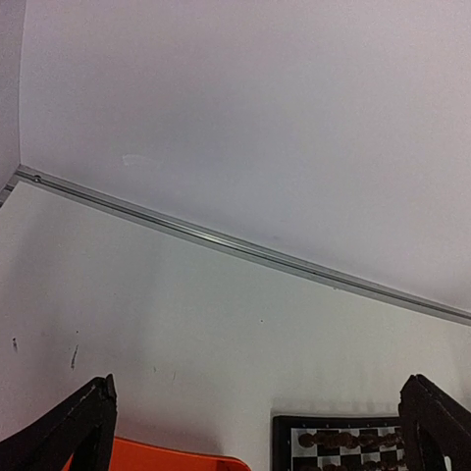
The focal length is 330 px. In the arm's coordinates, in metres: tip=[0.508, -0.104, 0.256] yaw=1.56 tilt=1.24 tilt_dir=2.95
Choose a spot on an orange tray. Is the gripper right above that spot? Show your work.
Orange tray: at (151, 456)
Where the gripper would land: (146, 444)
Offset right in the image ≈ 0.014 m
Offset up in the image ≈ -0.007 m
Image right, in the arm's axes = (cos(yaw), sin(yaw)) = (cos(1.56), sin(1.56)) = (0.011, 1.000)
Image up, in the arm's axes = (-sin(yaw), cos(yaw)) = (-1.000, 0.011)
Move = offset right × image right + offset up × image up = 0.014 × (0.011, 1.000) + (-0.007) × (-1.000, 0.011) = (0.007, 0.014) m
Goal = tip + move = (0.508, -0.104) + (0.007, 0.014) = (0.515, -0.090) m
Length of the move = √(0.007² + 0.014²) = 0.016 m
Lined up (within 0.02 m)? 0.016 < 0.02, so yes
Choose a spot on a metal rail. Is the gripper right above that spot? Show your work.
Metal rail: at (249, 250)
Where the gripper would land: (146, 444)
Offset right in the image ≈ 0.111 m
Offset up in the image ≈ 0.280 m
Image right, in the arm's axes = (cos(yaw), sin(yaw)) = (cos(1.56), sin(1.56)) = (0.011, 1.000)
Image up, in the arm's axes = (-sin(yaw), cos(yaw)) = (-1.000, 0.011)
Move = offset right × image right + offset up × image up = 0.111 × (0.011, 1.000) + 0.280 × (-1.000, 0.011) = (-0.279, 0.114) m
Goal = tip + move = (0.508, -0.104) + (-0.279, 0.114) = (0.229, 0.010) m
Length of the move = √((-0.279)² + 0.114²) = 0.301 m
Lined up (within 0.02 m)? 0.301 ≥ 0.02, so no
